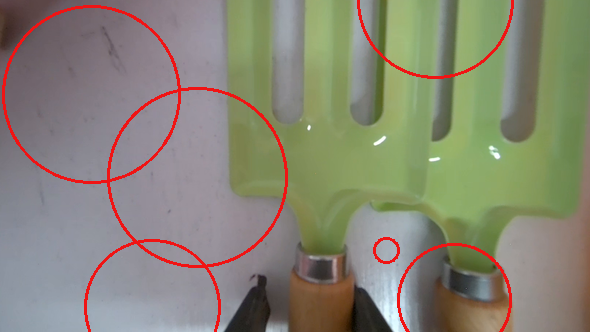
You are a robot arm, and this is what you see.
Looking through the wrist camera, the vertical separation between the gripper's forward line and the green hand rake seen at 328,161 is 0.05 metres up.
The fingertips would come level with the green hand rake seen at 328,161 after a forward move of 0.01 metres.
